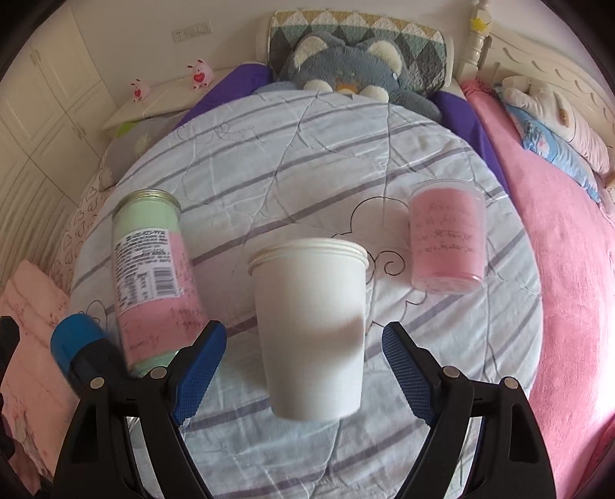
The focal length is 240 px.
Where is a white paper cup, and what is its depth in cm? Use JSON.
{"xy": [309, 329], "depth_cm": 11.2}
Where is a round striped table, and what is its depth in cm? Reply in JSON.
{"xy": [307, 146], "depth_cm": 23.7}
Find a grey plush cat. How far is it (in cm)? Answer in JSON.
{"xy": [346, 69], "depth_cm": 54.7}
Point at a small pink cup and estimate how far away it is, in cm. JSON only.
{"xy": [446, 241], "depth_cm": 13.0}
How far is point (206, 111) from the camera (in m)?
0.54
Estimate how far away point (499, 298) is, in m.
0.16
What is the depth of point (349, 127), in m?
0.25
